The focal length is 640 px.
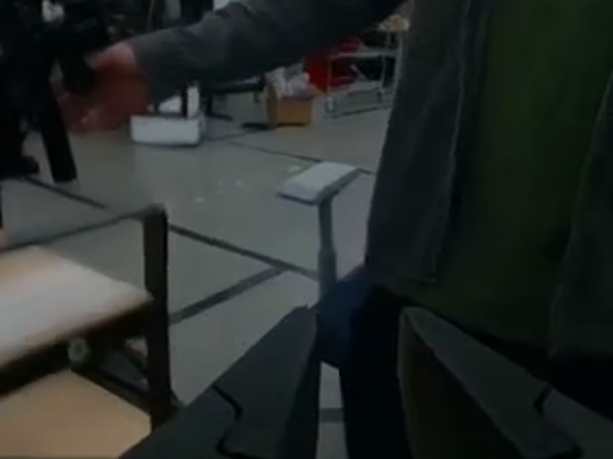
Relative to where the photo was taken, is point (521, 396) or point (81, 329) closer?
point (521, 396)

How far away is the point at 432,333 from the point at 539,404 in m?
0.024

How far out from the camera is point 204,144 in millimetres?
5127

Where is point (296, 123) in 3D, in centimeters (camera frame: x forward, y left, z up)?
(577.5, 8.7, 96.0)

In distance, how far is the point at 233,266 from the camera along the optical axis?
10.000 feet

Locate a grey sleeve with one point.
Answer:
(288, 22)

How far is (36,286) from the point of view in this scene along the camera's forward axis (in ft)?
0.796

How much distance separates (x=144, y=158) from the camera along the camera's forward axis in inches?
181.41

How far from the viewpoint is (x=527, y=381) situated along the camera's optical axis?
0.247 feet

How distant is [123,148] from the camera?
15.952ft

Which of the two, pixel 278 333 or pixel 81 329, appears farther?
pixel 81 329

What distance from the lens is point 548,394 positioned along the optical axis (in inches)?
2.83

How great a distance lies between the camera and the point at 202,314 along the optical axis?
101.73 inches

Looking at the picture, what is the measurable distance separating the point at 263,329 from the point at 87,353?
2311mm

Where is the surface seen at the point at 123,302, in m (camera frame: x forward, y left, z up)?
(0.235, 0.067, -0.027)

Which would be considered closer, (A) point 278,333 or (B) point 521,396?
(B) point 521,396

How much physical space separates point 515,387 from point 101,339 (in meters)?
0.172

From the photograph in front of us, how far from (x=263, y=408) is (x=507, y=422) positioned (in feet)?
0.085
